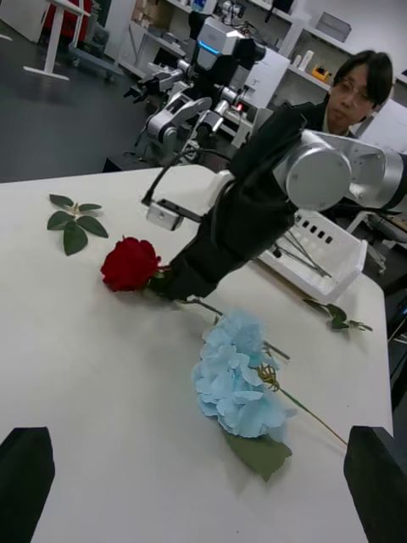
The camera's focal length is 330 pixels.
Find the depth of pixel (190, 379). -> 40.4cm
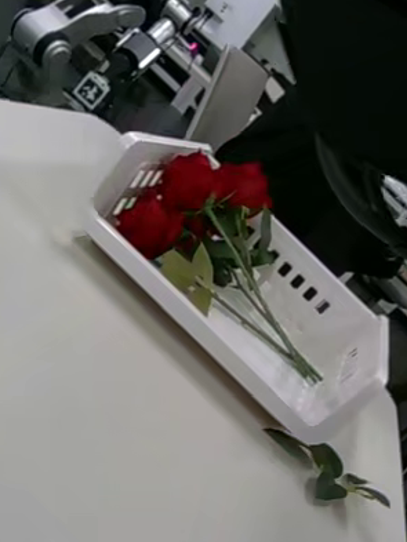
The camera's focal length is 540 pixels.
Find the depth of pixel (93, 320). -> 49.3cm
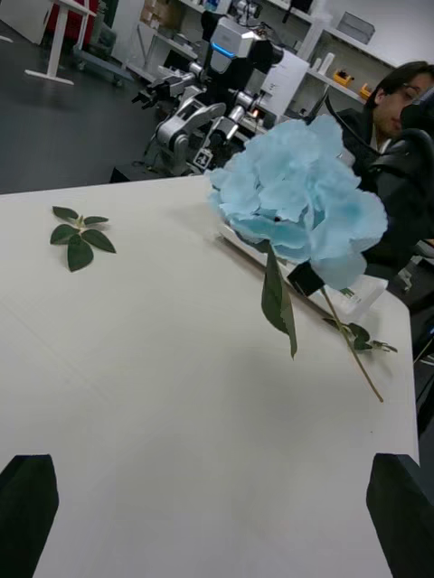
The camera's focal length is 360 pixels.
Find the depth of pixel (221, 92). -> 214.3cm
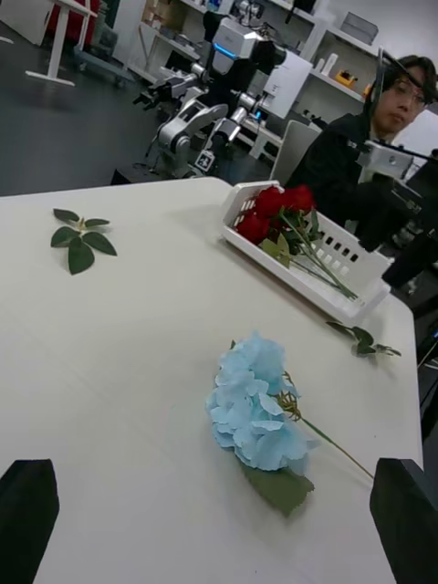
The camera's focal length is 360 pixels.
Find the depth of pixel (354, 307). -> 76.4cm
